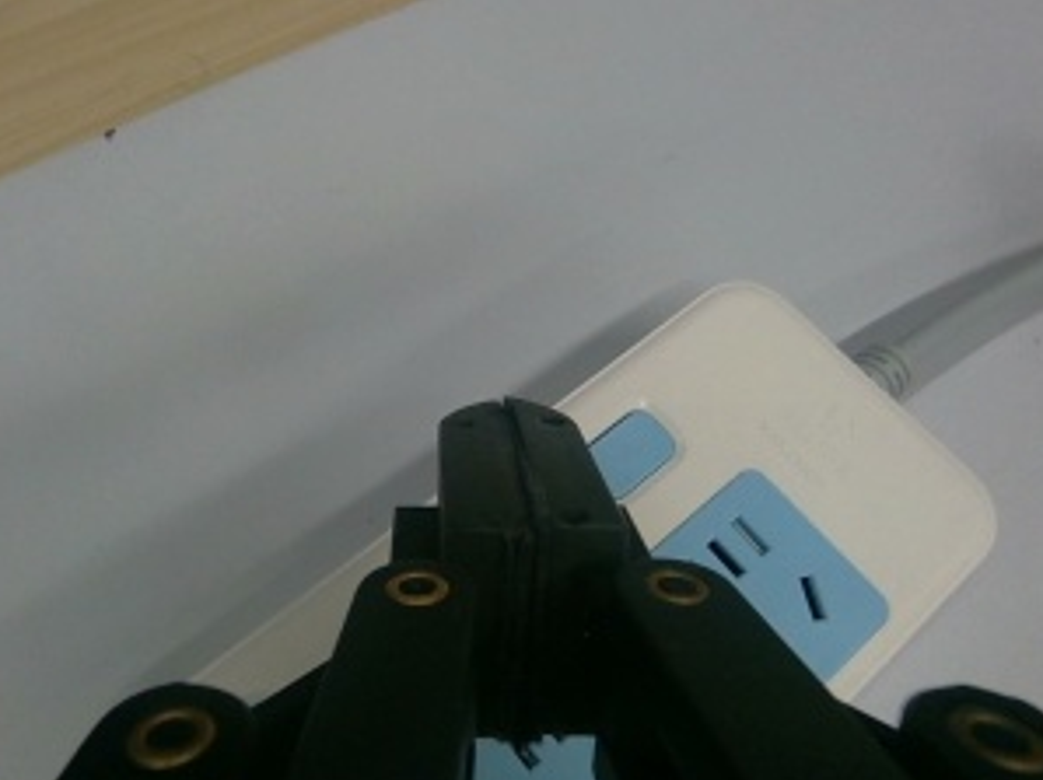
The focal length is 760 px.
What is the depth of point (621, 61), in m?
0.218
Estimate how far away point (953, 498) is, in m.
0.140
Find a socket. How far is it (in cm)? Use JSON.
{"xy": [778, 575], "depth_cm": 13.3}
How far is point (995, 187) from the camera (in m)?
0.206
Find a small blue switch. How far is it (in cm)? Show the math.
Position in the image: (635, 456)
Endpoints: (614, 428), (651, 474)
Apparent size = √((651 - 614)² + (474 - 428)²) = 59 px
Actual size ≈ 1.1 cm
Distance = focal length × actual size / apparent size = 760 × 1.1 / 59 = 14.2 cm
